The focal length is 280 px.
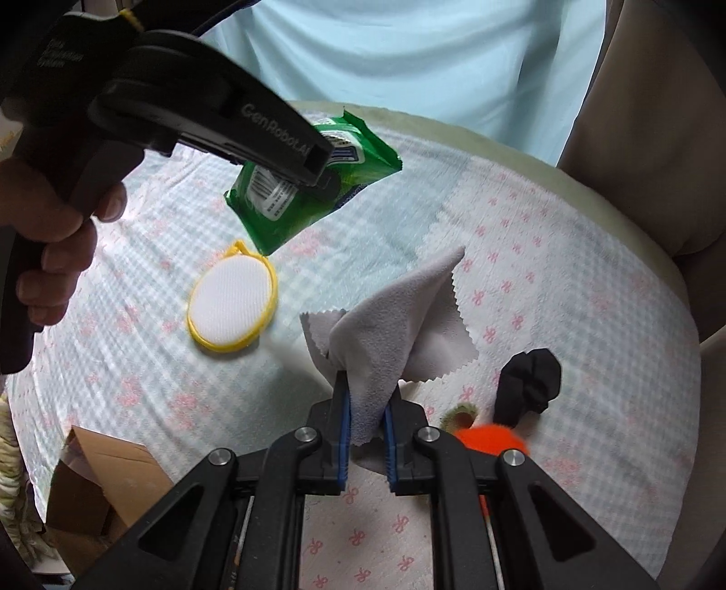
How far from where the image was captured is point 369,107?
46.6 cm

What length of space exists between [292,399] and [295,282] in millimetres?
116

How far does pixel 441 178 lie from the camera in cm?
33.8

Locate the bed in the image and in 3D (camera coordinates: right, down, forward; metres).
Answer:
[566,253], at (0.255, -0.071, 0.276)

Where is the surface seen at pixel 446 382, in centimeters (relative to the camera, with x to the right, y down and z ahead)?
(7.0, 6.1, 22.4)

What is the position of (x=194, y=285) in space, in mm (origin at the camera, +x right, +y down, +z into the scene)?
(-196, -30, 280)

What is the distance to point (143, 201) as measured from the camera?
378mm

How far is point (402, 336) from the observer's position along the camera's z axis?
0.315ft

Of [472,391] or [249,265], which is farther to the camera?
[249,265]

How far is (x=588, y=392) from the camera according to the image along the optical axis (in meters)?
0.203

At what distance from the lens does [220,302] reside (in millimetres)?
250

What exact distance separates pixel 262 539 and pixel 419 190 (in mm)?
362

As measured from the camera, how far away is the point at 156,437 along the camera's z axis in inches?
8.05

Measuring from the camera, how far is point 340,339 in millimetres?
97

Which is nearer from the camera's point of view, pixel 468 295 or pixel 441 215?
pixel 468 295

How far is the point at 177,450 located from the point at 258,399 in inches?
4.24

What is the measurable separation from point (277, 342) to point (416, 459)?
201mm

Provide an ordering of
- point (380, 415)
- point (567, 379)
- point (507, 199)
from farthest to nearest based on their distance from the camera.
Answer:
point (507, 199) > point (567, 379) > point (380, 415)
